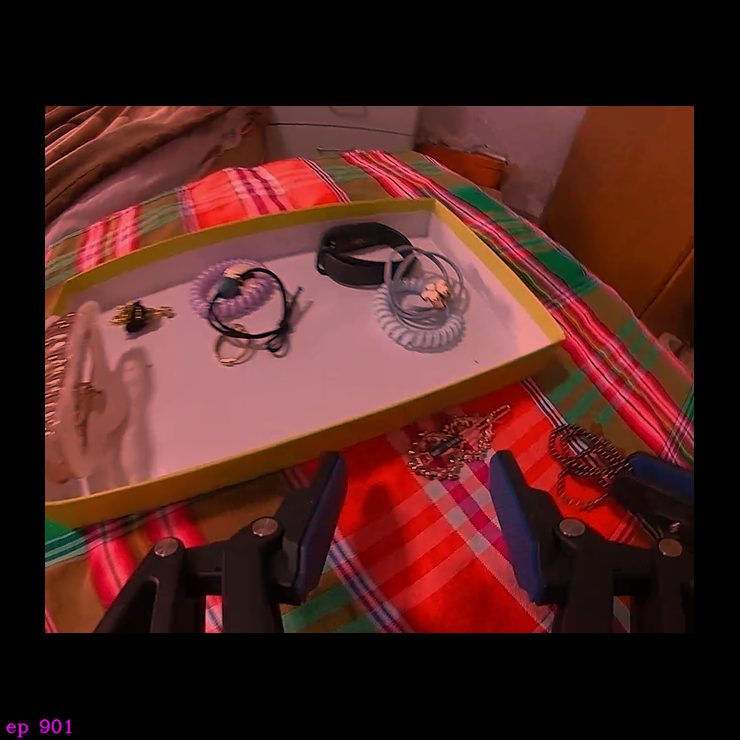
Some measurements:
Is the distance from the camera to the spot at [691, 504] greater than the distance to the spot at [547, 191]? no
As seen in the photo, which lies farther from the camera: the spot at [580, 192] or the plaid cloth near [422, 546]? the spot at [580, 192]
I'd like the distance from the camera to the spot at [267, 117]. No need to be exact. 27 inches
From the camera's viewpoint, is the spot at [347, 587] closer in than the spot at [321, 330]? yes
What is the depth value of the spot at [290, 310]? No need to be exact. 8 inches
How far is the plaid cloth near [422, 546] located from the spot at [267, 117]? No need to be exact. 38 inches
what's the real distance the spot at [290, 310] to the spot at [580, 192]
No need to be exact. 48 inches
